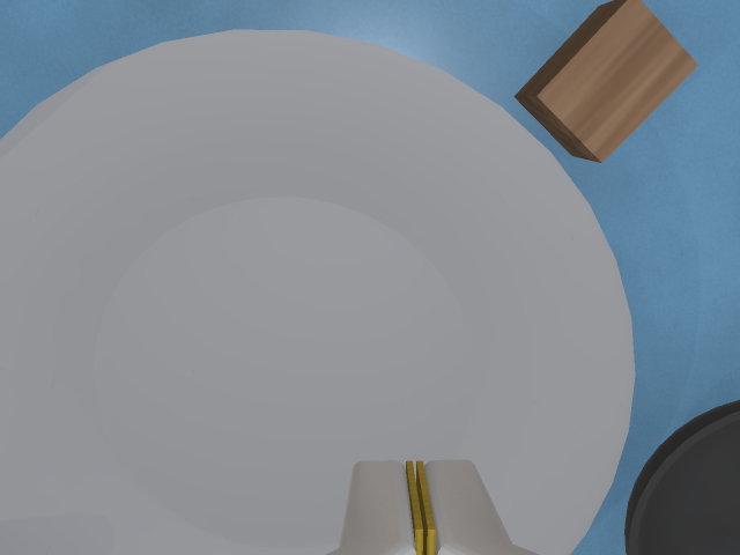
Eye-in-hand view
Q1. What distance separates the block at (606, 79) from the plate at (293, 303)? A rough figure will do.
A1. 116 mm

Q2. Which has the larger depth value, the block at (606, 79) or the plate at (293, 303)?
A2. the plate

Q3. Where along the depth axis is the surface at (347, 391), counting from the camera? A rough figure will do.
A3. 225 mm

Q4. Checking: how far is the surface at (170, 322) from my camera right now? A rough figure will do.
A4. 216 mm

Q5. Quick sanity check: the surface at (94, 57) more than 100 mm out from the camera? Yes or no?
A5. yes

